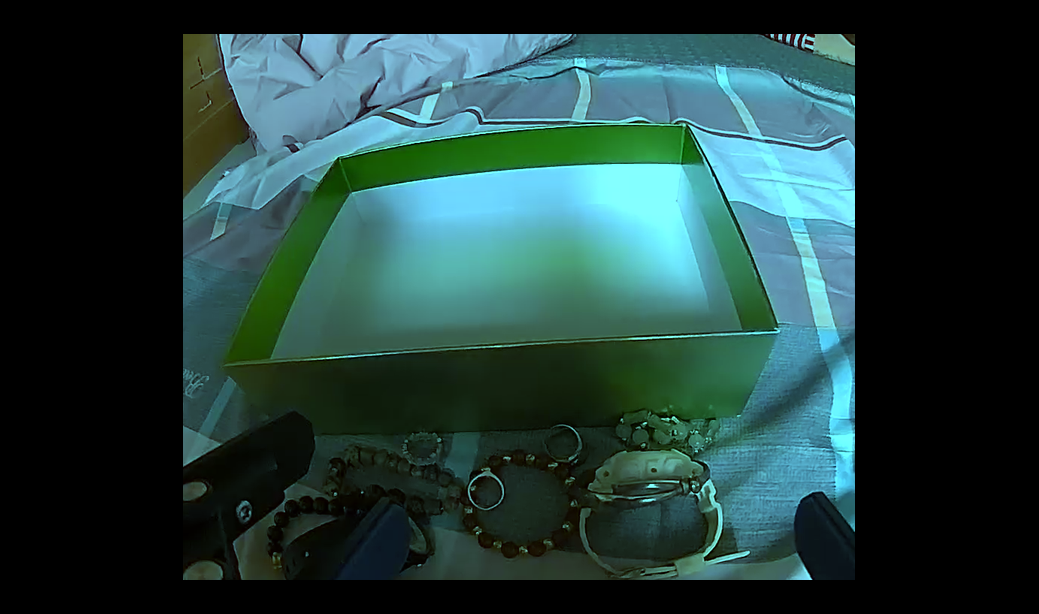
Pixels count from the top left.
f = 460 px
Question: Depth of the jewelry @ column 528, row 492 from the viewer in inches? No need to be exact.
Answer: About 8 in

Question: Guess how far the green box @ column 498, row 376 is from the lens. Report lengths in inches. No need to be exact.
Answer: About 8 in

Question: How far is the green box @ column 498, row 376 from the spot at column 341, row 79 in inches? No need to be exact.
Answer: About 20 in

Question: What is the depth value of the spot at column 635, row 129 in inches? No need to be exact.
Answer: About 12 in

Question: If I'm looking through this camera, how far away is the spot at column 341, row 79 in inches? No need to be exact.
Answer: About 20 in

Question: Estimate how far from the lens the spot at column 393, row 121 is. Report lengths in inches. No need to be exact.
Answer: About 21 in

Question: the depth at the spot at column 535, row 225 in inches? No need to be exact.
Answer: About 14 in

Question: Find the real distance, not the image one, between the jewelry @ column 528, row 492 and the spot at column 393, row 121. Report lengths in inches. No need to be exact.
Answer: About 19 in

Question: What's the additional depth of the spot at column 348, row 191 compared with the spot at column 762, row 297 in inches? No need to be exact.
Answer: About 7 in

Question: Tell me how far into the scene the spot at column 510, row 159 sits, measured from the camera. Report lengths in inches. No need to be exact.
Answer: About 13 in

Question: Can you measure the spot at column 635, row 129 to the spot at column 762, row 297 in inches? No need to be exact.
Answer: About 7 in

